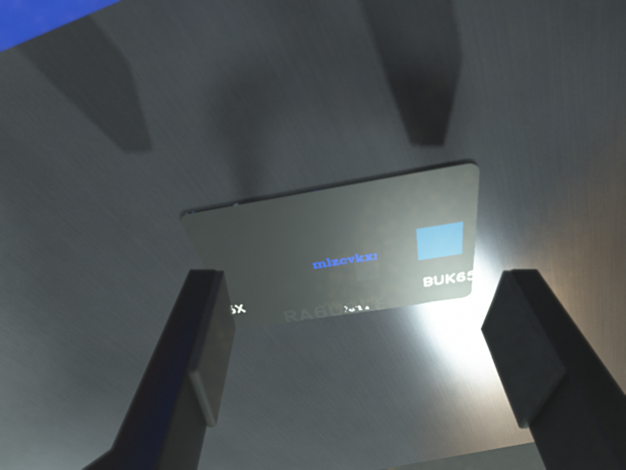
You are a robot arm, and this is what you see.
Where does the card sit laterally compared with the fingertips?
0.2 cm to the left

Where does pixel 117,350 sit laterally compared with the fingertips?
9.1 cm to the left

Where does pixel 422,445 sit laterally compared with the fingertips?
4.7 cm to the right

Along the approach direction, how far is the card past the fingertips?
~2.8 cm

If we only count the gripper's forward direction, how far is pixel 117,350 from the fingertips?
~2.9 cm

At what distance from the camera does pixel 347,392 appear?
~17.8 cm

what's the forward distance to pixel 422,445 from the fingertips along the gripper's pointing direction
~3.0 cm

